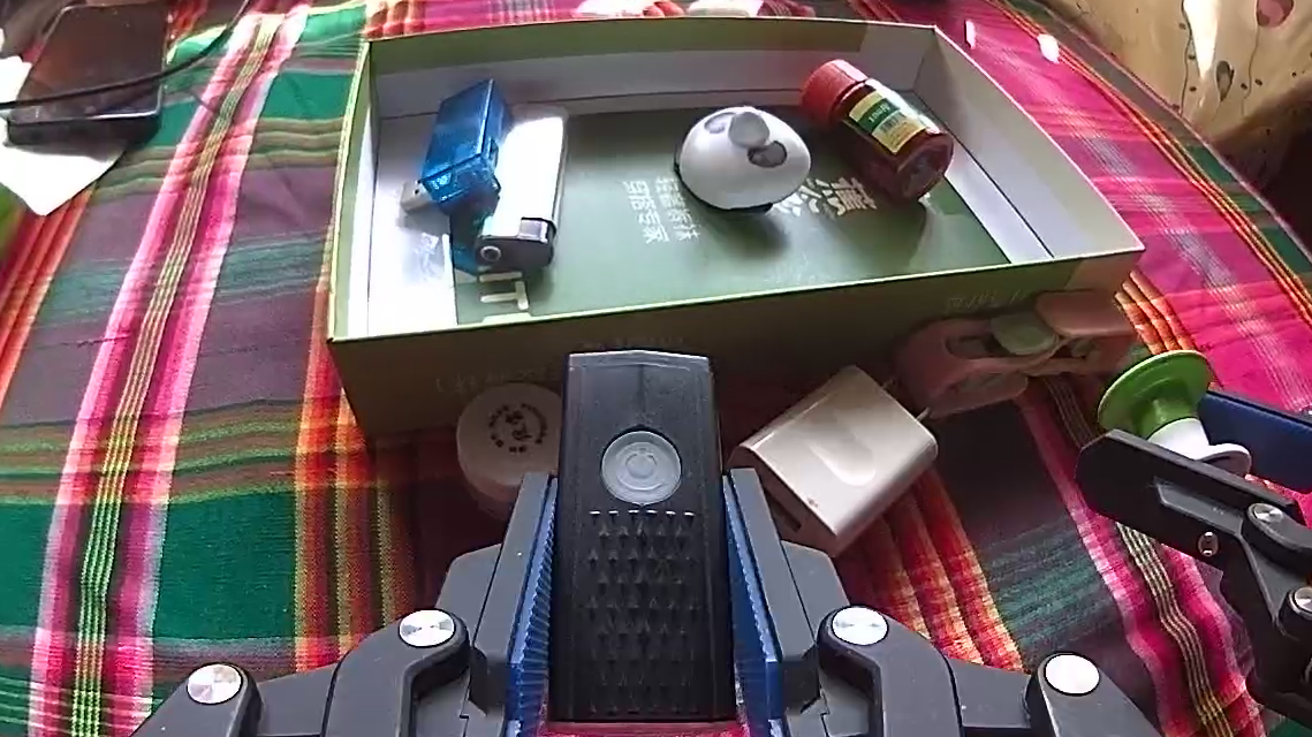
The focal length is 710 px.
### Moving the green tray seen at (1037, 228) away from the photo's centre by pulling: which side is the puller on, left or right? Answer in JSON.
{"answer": "right"}

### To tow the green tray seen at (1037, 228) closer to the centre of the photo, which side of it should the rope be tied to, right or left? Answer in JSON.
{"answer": "left"}

